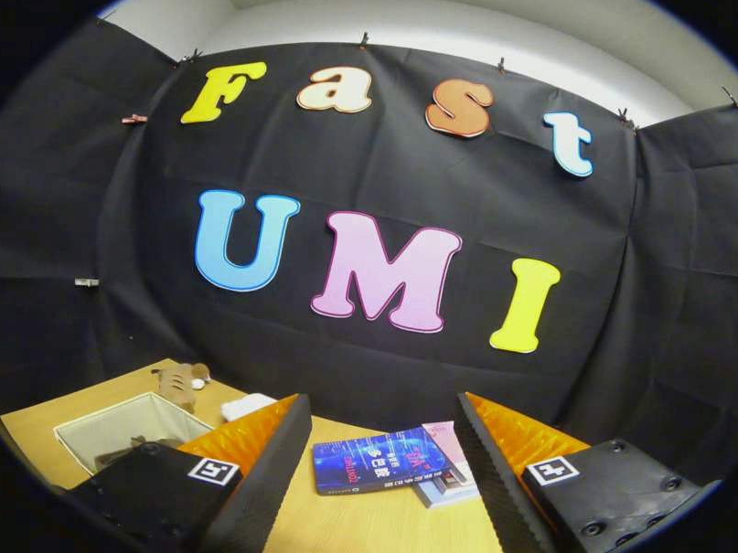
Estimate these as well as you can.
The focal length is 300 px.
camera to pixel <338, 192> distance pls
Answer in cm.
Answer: 76.8 centimeters.
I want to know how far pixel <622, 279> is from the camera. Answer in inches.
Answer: 28.8 inches.
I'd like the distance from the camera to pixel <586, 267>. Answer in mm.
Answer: 745 millimeters.
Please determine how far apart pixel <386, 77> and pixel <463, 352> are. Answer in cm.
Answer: 97.5 centimeters.
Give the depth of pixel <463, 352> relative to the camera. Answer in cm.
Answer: 78.6 centimeters.
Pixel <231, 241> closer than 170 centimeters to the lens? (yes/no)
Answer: Yes.
